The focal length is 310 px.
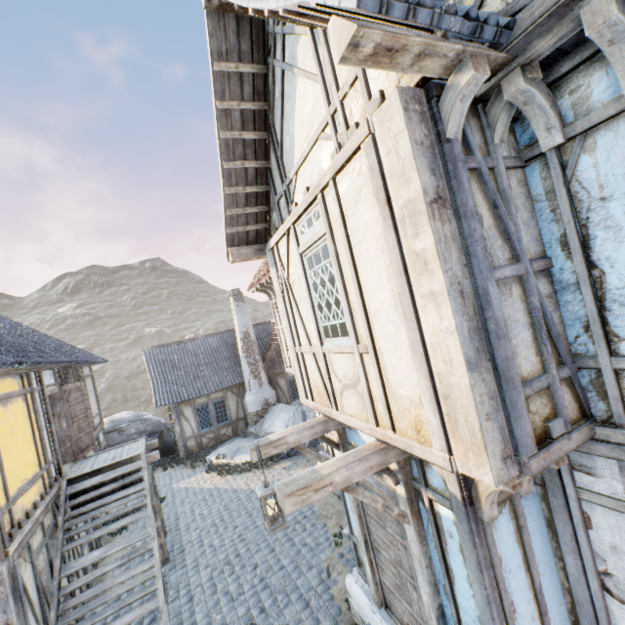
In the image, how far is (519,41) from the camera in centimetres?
208

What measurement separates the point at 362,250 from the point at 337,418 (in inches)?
97.7

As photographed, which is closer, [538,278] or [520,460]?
[520,460]

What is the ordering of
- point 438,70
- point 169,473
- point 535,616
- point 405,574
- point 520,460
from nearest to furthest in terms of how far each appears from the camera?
1. point 438,70
2. point 520,460
3. point 535,616
4. point 405,574
5. point 169,473

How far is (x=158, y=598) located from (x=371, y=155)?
826 cm

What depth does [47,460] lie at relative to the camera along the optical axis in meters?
7.16

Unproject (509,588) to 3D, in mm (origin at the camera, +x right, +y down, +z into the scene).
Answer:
(1805, 2531, 2867)

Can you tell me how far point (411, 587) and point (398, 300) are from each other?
3.73 metres

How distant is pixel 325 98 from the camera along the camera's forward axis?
11.4 ft

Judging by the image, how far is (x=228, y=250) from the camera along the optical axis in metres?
6.05

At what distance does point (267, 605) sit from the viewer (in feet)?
21.0

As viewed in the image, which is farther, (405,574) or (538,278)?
(405,574)

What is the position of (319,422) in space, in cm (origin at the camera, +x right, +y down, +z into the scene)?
(11, 163, 463)

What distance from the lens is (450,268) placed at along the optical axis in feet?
7.55

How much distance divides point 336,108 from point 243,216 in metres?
2.91

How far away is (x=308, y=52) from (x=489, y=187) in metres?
2.81

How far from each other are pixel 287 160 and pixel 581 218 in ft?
12.4

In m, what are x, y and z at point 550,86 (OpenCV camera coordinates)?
(1.86, -1.77, 2.45)

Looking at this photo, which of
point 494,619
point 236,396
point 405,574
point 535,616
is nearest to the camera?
point 494,619

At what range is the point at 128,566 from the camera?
865 cm

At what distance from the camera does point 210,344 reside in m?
18.7

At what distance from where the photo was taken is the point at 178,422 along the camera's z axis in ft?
52.2

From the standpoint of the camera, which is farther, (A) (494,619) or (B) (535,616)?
(B) (535,616)
